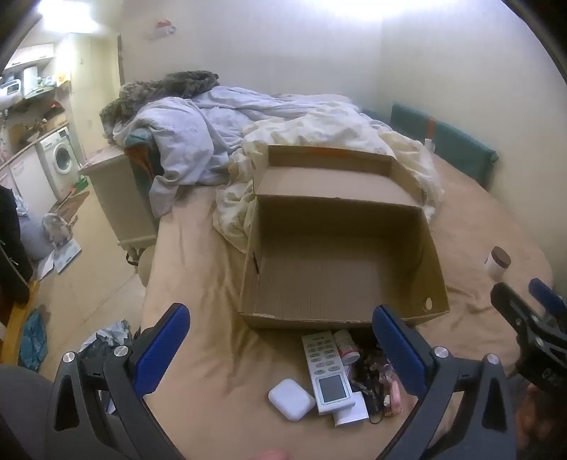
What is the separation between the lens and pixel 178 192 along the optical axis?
0.540 meters

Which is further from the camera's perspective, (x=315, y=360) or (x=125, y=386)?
(x=315, y=360)

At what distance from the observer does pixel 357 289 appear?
35.2cm

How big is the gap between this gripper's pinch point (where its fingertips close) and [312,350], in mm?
189

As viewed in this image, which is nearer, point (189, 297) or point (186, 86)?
point (189, 297)

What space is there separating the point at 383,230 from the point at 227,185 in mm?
378

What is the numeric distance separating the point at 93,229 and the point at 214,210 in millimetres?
1407

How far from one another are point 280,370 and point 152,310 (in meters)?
0.239

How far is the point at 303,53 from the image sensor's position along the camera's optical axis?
122.9 centimetres

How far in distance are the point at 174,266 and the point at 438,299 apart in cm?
46.5

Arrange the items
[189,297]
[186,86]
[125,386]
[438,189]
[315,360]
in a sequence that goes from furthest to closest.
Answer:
[186,86], [438,189], [189,297], [315,360], [125,386]

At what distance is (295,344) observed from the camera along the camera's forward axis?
29.3cm

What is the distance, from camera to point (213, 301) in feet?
1.119

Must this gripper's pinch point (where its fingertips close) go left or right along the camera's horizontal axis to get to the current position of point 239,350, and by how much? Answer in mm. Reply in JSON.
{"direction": "left", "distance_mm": 59}

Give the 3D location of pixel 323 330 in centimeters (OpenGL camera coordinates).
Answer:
(6.1, -13.0, -29.6)

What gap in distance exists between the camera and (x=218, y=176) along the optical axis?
627 mm

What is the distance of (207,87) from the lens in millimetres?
771

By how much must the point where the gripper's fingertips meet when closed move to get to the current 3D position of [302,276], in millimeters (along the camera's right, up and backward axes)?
(36, -26, -241)

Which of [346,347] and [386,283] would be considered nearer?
[346,347]

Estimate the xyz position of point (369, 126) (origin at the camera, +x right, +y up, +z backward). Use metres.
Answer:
(0.248, 0.320, -0.517)

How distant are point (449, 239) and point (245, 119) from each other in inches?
33.46

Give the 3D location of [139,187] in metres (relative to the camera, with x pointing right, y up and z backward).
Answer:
(-0.396, 0.150, -0.506)

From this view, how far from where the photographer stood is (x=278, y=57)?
1.229 m

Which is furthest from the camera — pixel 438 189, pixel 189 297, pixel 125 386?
pixel 438 189

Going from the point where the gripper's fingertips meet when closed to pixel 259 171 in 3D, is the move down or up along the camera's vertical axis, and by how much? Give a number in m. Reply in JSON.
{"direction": "up", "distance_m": 0.159}

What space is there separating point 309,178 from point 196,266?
10.77 inches

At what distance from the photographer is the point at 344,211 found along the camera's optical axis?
34.8 cm
